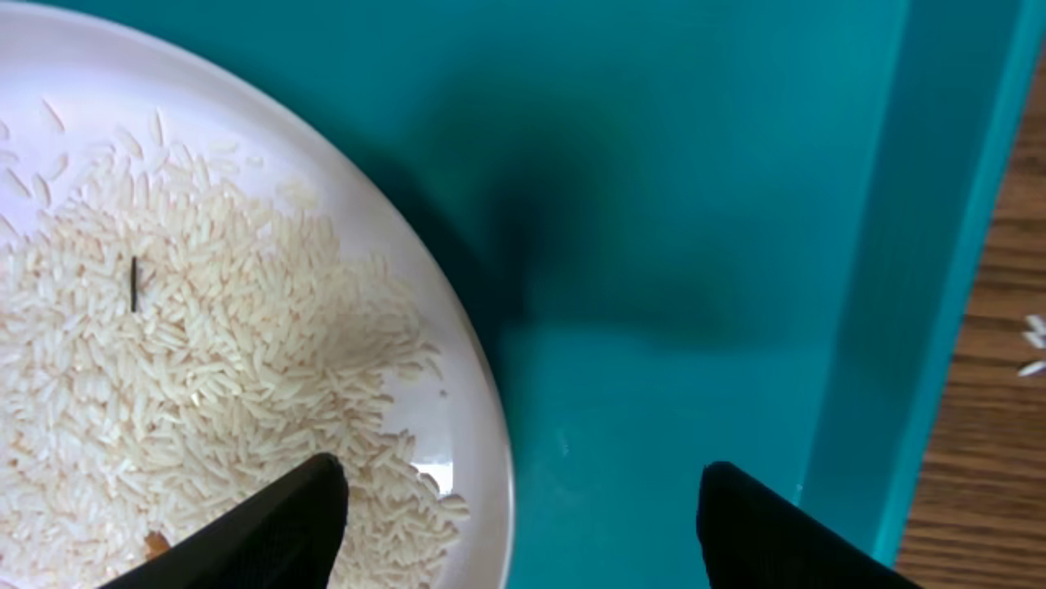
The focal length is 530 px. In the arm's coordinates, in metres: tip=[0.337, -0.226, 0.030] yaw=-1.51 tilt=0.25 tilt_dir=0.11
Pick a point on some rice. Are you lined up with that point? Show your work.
Rice: at (175, 400)
Spot straight below the gripper: (523, 407)
Gap right in the image ≈ -0.078 m
Gap up in the image ≈ 0.005 m
Image right, in the arm's axes = (cos(yaw), sin(yaw)) = (cos(-1.51), sin(-1.51)) = (0.061, -0.998)
Image up, in the arm's axes = (-sin(yaw), cos(yaw)) = (0.998, 0.061)
Move = gap right × image right + gap up × image up = -0.078 × (0.061, -0.998) + 0.005 × (0.998, 0.061) = (0.000, 0.078) m
Goal = tip + move = (0.337, -0.226) + (0.000, 0.078) = (0.337, -0.148) m
Length of the move = √(0.000² + 0.078²) = 0.078 m
Lined up (within 0.02 m)? 0.078 ≥ 0.02, so no
